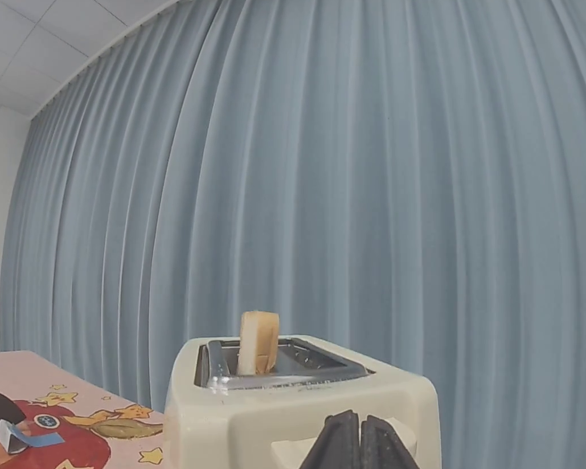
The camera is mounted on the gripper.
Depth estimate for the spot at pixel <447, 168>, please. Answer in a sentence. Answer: Measured from the camera, the spot at pixel <447, 168> is 734 mm away.
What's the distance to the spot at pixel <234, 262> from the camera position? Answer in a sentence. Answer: The spot at pixel <234, 262> is at a depth of 990 mm.
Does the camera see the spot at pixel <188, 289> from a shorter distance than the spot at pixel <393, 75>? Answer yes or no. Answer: no
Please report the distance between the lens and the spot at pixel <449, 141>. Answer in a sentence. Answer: The spot at pixel <449, 141> is at a depth of 746 mm.
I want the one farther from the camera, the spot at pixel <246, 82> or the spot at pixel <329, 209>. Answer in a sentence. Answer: Depth comparison of the spot at pixel <246, 82> and the spot at pixel <329, 209>: the farther is the spot at pixel <246, 82>.
